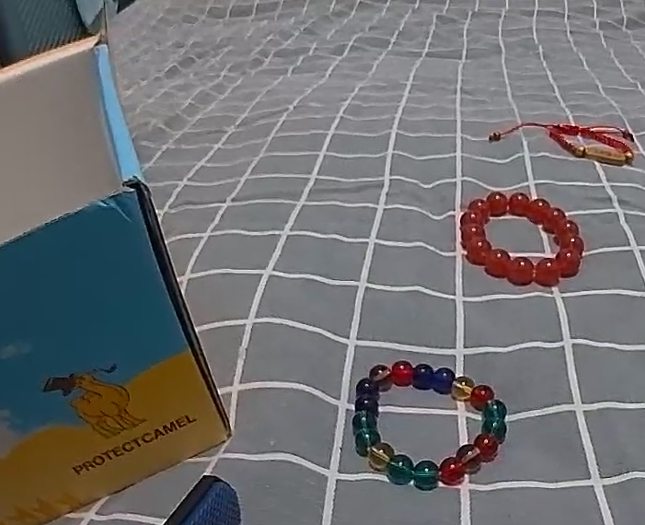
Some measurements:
The estimated depth of point (431,224) from the camera is 325 millimetres.
Relative to the camera, point (564,223) sits at a depth of 299 millimetres.
From the viewpoint of this photo, point (217,102) is 572 millimetres away.
The photo places point (498,203) at a depth of 328 millimetres.
Point (605,466) is at a depth of 180 millimetres.
